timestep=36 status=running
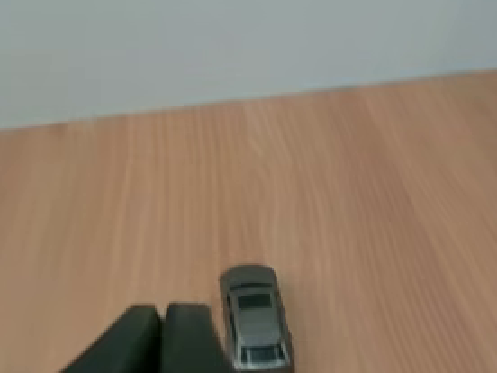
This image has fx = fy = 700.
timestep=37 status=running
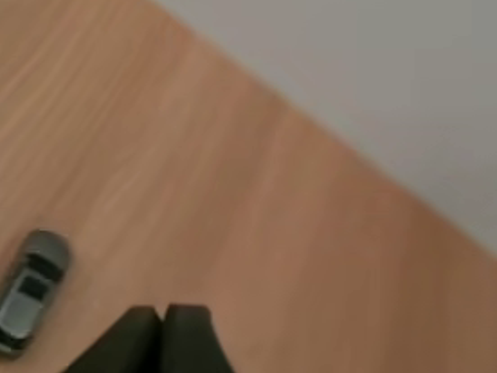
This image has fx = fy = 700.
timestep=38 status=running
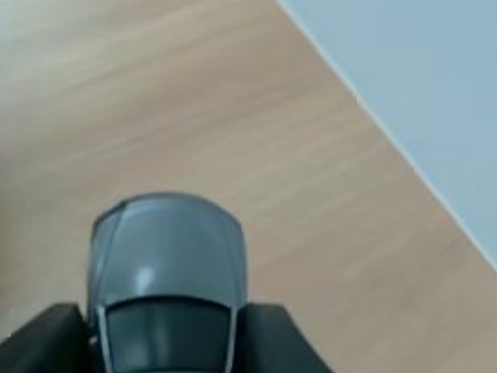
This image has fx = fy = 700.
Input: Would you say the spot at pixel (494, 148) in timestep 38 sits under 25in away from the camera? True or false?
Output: True.
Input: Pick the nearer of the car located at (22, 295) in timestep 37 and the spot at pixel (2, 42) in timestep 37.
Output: The car located at (22, 295) in timestep 37.
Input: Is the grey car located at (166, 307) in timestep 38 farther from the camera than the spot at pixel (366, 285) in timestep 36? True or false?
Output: False.
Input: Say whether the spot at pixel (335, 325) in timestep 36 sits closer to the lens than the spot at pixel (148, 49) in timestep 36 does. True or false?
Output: True.
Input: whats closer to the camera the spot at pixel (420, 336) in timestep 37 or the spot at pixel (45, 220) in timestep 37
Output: The spot at pixel (45, 220) in timestep 37.
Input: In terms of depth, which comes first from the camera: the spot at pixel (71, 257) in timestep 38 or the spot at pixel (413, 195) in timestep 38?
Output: The spot at pixel (71, 257) in timestep 38.
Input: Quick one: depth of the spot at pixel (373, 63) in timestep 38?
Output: Roughly 14.9in.
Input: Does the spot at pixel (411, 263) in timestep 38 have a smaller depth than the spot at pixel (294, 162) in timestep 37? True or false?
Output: True.
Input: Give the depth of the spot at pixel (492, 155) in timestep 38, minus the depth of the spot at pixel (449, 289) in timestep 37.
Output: -7.9in.
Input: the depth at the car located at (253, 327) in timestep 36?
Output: Roughly 11.3in.
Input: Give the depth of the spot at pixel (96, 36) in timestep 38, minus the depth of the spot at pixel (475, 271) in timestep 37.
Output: -6.8in.
